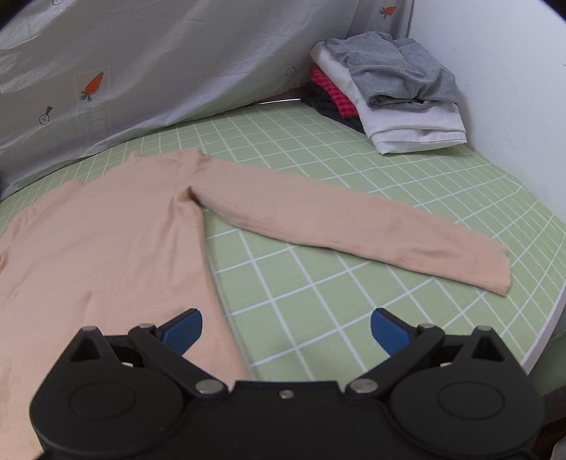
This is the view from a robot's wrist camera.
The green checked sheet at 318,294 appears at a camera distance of 8.9 inches.
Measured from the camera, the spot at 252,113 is 21.1 inches away.
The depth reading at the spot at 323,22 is 16.6 inches.
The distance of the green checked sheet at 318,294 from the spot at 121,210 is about 10.7 inches.
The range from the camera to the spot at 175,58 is 15.3 inches.
